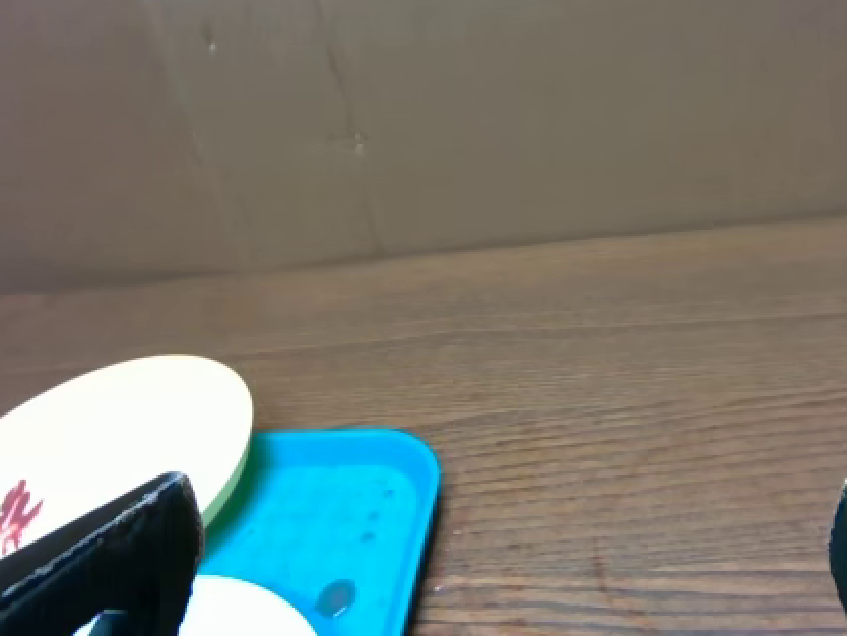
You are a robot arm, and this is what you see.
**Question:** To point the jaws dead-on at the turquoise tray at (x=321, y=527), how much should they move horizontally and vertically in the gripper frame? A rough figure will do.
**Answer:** Left: 10 cm, then down: 19 cm.

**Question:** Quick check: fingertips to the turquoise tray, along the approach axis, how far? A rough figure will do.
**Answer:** 18 cm.

